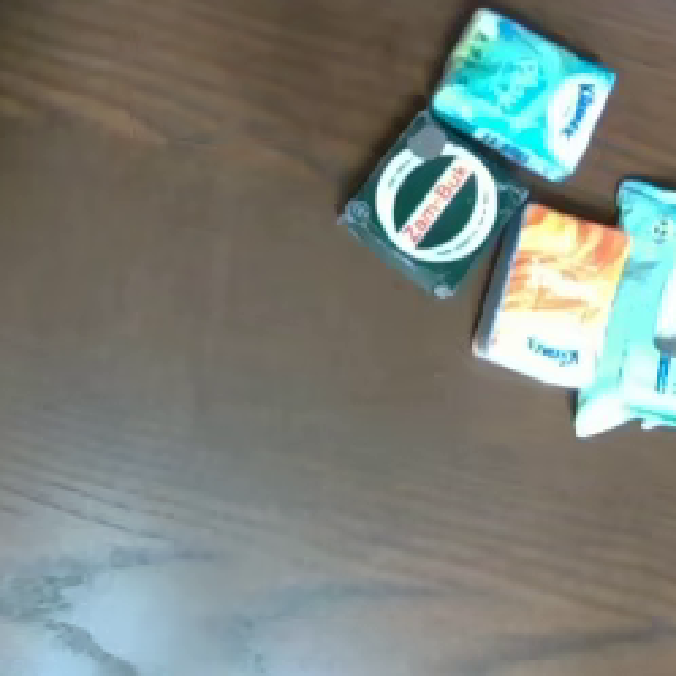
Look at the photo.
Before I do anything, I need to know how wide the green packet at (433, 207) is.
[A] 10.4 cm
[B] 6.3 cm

B

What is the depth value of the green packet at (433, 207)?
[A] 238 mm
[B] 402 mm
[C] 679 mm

B

